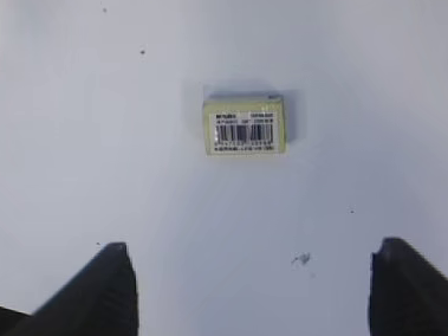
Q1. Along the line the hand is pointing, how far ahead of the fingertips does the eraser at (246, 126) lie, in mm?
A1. Looks like 110mm.

